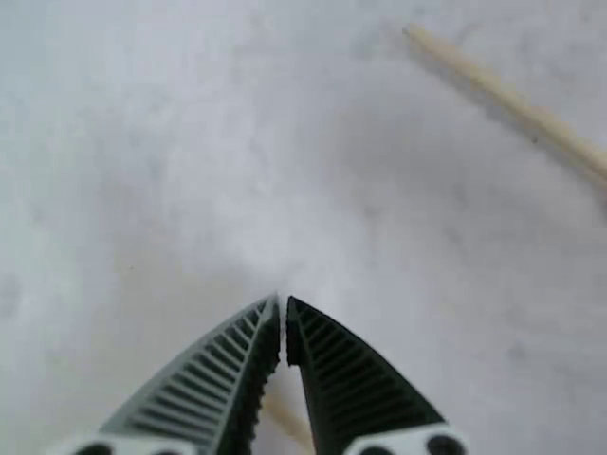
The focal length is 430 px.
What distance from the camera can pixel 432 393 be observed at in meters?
0.133

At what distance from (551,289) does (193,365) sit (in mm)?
106

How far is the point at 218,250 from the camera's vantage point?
15.6 cm

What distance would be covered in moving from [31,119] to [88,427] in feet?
0.423

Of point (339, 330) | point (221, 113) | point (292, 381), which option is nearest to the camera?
point (339, 330)

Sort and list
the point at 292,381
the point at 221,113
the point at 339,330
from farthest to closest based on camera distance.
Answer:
the point at 221,113 > the point at 292,381 > the point at 339,330

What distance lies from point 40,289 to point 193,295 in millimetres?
66

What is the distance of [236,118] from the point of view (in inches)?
6.39

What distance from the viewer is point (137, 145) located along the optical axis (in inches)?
6.73

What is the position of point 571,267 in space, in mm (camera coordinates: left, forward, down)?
(-80, 129, 12)

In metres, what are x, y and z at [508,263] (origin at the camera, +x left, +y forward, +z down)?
(-0.063, 0.133, 0.011)

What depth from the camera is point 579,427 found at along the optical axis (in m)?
0.123

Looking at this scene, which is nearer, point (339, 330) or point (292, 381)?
point (339, 330)

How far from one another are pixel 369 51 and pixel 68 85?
12.7 centimetres

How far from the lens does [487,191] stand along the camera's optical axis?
0.138 metres

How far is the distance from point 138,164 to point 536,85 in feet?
0.475

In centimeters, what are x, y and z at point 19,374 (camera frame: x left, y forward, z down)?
(11.2, 16.8, 5.7)

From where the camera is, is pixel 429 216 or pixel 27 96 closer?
pixel 429 216

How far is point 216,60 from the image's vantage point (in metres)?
0.168

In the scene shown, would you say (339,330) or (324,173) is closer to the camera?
(339,330)

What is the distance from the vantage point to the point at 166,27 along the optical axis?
0.176m

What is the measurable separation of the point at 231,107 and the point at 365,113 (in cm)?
5.1

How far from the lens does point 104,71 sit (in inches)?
7.07
